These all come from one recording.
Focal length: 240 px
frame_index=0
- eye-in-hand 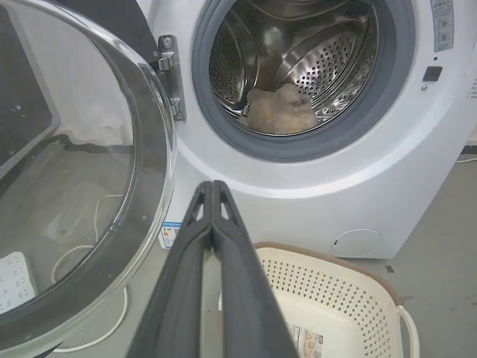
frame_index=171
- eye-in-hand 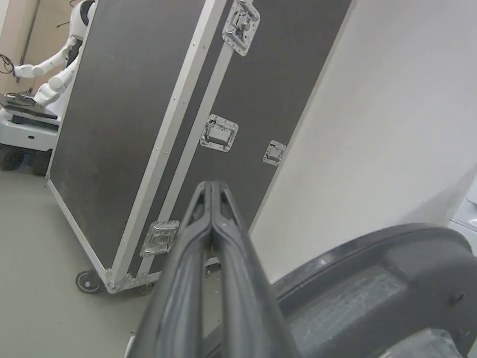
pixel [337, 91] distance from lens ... 108.4 cm
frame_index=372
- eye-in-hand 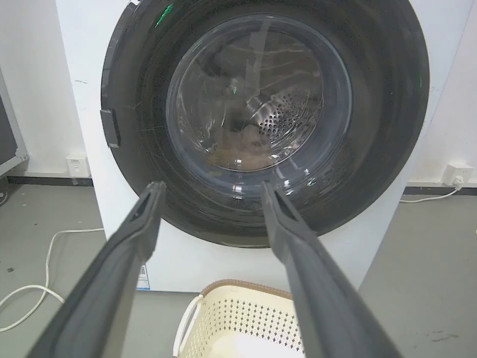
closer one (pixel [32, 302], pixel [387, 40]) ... Pixel [387, 40]
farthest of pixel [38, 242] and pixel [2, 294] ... Pixel [38, 242]
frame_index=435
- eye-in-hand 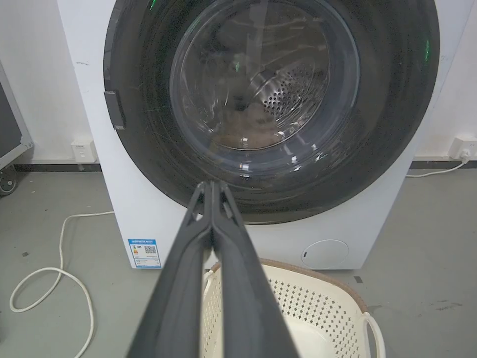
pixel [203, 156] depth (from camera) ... 47.4 cm
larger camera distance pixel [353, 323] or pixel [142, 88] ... Pixel [353, 323]
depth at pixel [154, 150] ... 42.1 cm
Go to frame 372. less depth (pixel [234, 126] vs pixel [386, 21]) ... Pixel [386, 21]
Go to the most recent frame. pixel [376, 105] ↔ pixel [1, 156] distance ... 123.2 cm
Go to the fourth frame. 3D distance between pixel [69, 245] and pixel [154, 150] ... 56.8 cm
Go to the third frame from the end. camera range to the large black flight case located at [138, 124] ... 72.3 cm
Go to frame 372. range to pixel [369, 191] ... 43.4 cm
